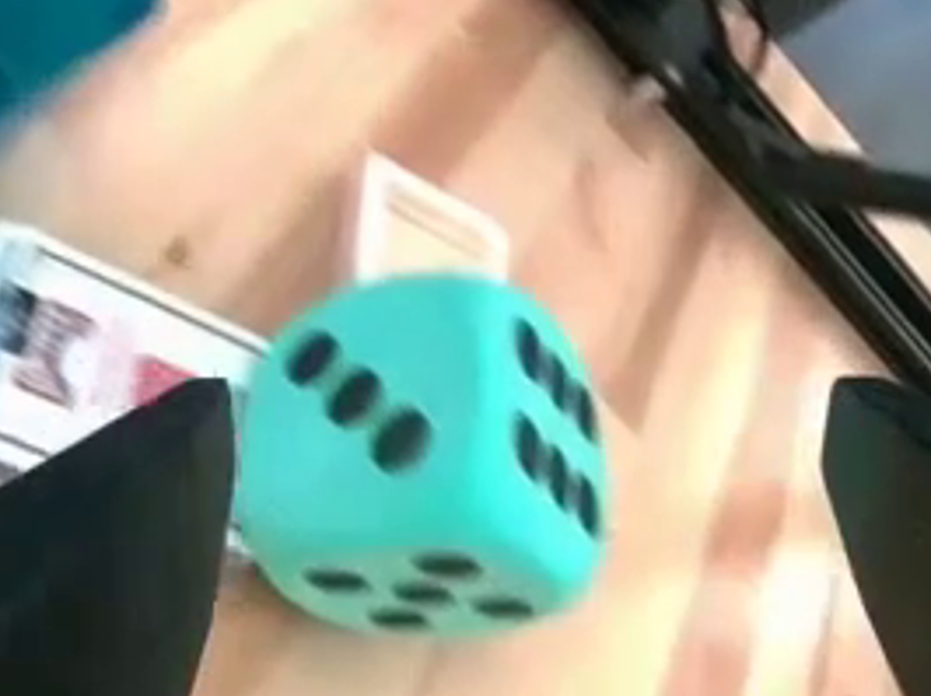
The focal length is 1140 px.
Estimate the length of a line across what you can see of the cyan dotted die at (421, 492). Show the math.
Actual span ≈ 9.9 cm
Endpoints: (421, 278), (421, 631)
Span in pixels = 631 - 278 = 353 px
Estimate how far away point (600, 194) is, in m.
0.548
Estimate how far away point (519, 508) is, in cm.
27.9
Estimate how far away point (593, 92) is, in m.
0.588
